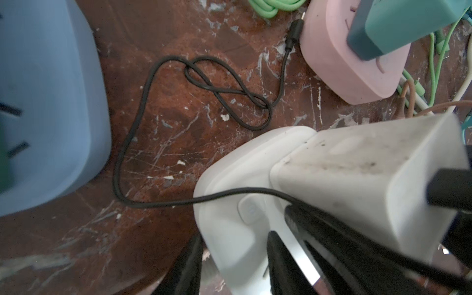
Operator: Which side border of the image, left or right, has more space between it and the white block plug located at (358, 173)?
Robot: left
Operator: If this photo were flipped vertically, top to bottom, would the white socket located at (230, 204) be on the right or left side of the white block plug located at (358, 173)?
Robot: left
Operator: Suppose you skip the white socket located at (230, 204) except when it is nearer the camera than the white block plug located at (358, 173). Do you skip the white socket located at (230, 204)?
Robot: yes
